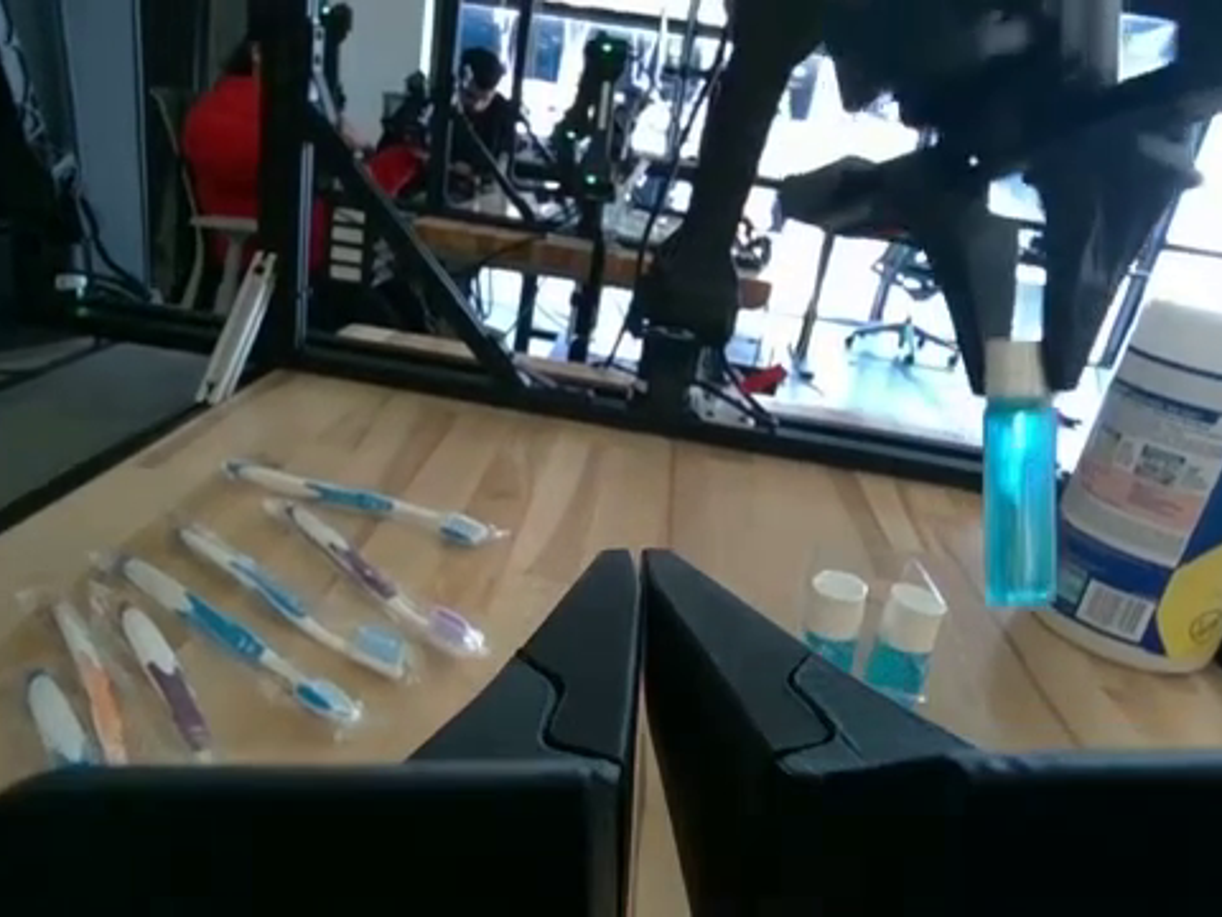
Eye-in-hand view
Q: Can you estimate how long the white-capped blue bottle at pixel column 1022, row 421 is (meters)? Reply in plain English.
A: The actual length of the white-capped blue bottle at pixel column 1022, row 421 is close to 0.088 m.
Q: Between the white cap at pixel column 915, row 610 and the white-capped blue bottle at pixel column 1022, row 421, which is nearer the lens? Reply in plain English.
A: Comparing the white-capped blue bottle at pixel column 1022, row 421 and the white cap at pixel column 915, row 610, the smaller distance from the camera belongs to the white-capped blue bottle.
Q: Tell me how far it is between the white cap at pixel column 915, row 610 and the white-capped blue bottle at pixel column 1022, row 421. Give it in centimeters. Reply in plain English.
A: The distance separating the white cap at pixel column 915, row 610 and the white-capped blue bottle at pixel column 1022, row 421 is roughly 8.8 cm.
